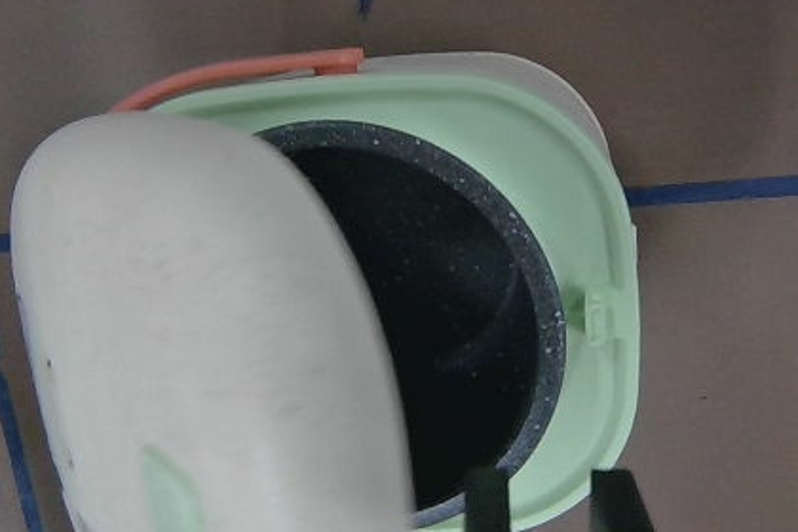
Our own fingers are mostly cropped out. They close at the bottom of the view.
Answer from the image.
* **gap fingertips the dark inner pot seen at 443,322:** 21.5 centimetres
